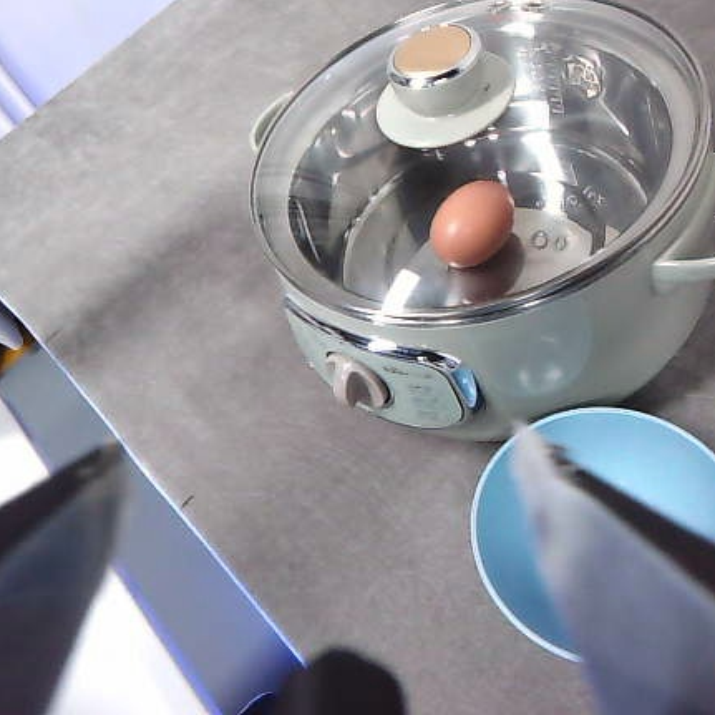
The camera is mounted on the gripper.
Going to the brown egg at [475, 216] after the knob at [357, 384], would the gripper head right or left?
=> right
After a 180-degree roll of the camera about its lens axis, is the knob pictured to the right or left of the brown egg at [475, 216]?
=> right
